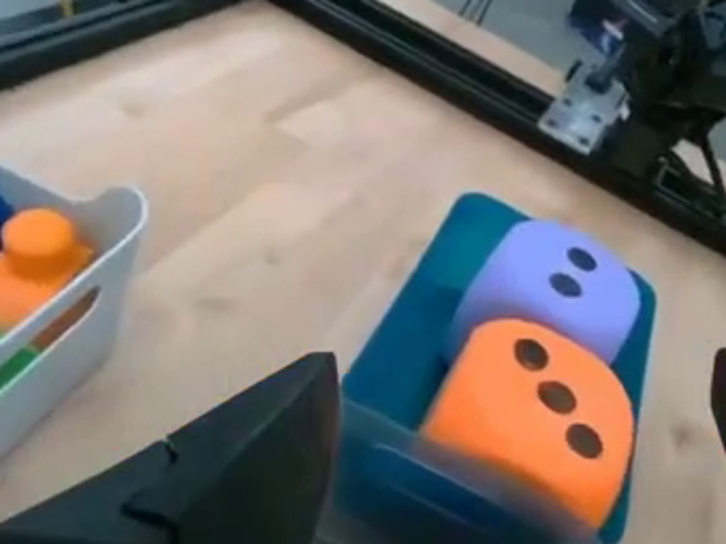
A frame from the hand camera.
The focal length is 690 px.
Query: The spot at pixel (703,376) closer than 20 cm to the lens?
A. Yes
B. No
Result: B
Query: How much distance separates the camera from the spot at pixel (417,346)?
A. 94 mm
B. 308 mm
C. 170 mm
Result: B
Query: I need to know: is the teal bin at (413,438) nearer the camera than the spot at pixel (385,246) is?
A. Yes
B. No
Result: A
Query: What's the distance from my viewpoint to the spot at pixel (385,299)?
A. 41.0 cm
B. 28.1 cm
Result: A
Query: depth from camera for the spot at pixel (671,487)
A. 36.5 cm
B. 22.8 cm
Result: A
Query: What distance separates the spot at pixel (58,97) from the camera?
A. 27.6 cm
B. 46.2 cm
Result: B
